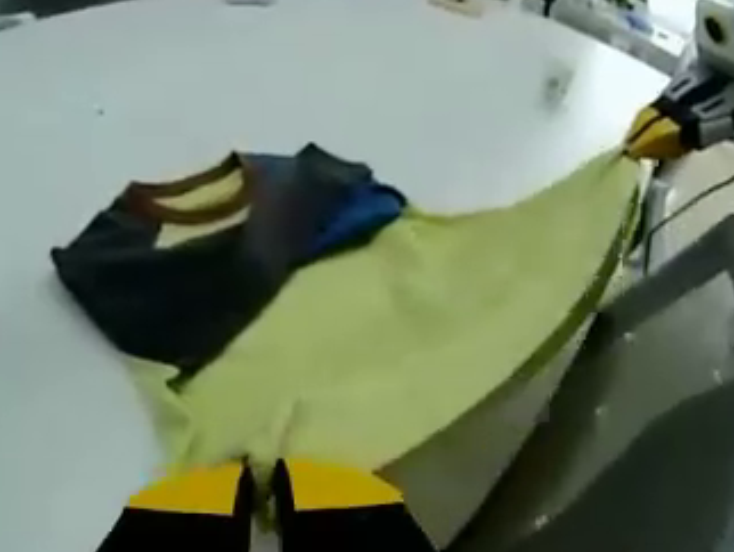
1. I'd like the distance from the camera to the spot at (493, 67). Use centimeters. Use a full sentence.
As far as I can tell, the spot at (493, 67) is 95.3 centimeters from the camera.
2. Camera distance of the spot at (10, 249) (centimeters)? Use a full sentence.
The camera is separated from the spot at (10, 249) by 33.6 centimeters.
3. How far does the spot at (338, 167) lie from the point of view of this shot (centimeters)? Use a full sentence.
In this image, the depth of the spot at (338, 167) is roughly 49.3 centimeters.
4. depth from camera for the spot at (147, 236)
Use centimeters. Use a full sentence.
The estimated depth of the spot at (147, 236) from the camera is 37.3 centimeters.
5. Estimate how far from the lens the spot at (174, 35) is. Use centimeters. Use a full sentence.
As far as I can tell, the spot at (174, 35) is 78.3 centimeters from the camera.
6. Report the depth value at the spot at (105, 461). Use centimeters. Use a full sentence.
The camera sees the spot at (105, 461) at a depth of 24.4 centimeters.
